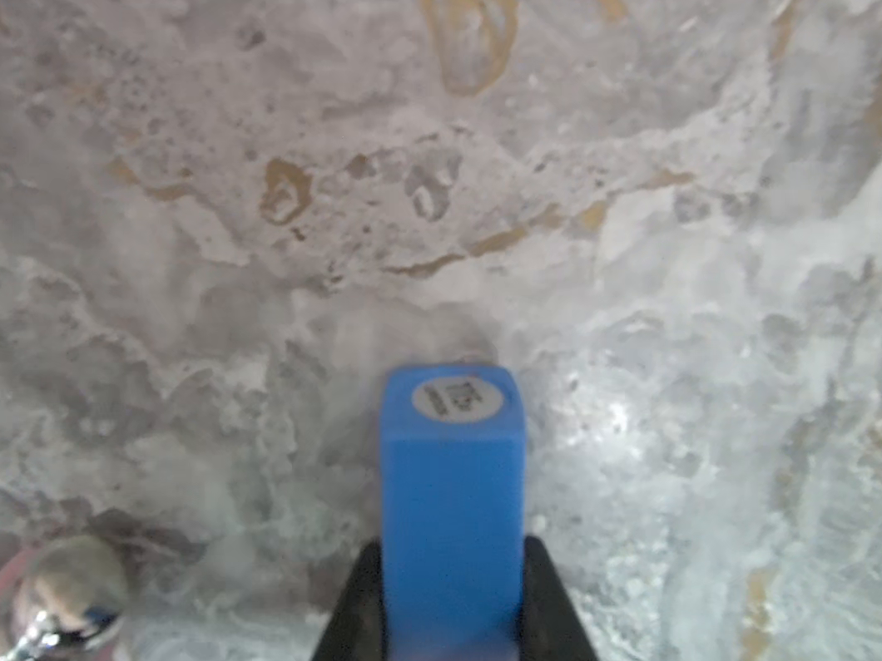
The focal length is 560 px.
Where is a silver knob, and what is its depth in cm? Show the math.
Location: (57, 612)
Edge pixels: (18, 578), (98, 650)
Span in the image = sqrt((98 - 18)^2 + (650 - 578)^2) = 108 px
Actual span: about 1.5 cm
Depth = focal length * actual span / span in the image = 560 * 1.5 / 108 = 7.8 cm
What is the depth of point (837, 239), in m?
0.088
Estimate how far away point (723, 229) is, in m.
0.086
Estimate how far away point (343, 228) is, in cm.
8.1
